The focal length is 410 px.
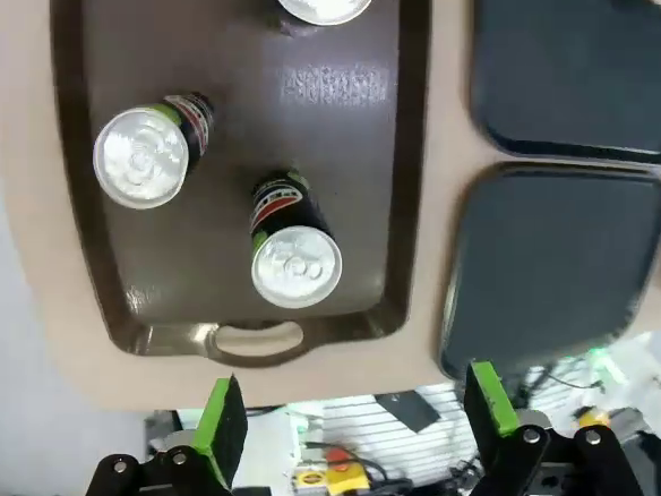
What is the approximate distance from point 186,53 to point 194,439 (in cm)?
27.1

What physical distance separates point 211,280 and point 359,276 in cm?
13.8

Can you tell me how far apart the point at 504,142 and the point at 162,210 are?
307 millimetres

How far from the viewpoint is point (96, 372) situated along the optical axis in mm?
391

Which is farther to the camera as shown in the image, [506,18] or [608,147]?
[608,147]

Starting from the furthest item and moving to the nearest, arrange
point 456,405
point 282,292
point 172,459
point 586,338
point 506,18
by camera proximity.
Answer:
point 456,405
point 586,338
point 506,18
point 282,292
point 172,459

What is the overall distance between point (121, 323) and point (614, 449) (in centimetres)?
38.8

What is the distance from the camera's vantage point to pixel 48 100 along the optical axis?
0.864ft

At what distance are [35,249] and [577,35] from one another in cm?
55.4

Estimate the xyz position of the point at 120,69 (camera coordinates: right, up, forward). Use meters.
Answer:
(-0.161, 0.138, 0.265)

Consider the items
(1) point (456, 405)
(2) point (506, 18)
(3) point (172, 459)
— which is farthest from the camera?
(1) point (456, 405)

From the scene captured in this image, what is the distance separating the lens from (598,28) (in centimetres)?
30.5

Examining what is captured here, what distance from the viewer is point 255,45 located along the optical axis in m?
0.278

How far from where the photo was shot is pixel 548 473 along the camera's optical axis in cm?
8.3

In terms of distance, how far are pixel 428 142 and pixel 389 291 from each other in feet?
0.481

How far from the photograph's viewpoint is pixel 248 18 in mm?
268

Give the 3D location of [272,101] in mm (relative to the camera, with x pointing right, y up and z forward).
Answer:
(-45, 113, 299)

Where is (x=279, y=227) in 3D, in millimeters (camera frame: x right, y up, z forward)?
(-29, 12, 226)

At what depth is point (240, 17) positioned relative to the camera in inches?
10.47

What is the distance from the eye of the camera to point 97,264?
0.317m

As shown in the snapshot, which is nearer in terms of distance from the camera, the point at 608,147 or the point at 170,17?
the point at 170,17

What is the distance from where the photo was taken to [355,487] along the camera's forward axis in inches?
27.16

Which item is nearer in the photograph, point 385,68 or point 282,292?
point 282,292
